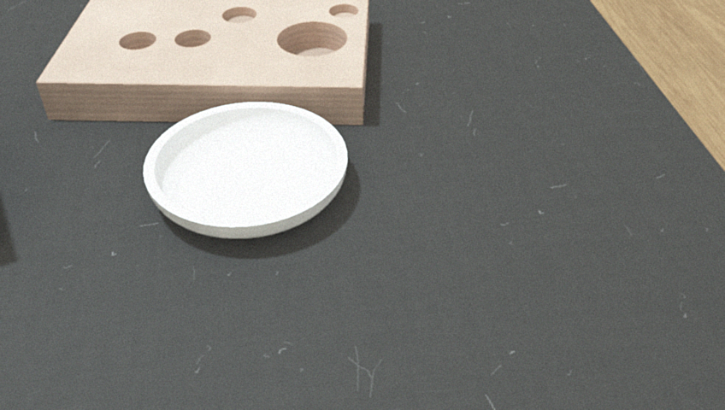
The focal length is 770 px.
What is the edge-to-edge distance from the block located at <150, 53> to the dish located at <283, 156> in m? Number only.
0.005

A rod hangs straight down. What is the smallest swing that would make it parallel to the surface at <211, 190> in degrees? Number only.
90

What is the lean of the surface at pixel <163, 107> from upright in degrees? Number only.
0

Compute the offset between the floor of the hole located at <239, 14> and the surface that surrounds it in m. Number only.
0.006

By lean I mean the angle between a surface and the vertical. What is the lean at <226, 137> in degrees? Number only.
52

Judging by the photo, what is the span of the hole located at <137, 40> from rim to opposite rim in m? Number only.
0.020

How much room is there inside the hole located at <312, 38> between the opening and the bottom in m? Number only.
0.017

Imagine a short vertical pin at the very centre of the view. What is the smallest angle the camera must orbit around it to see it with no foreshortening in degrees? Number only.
41

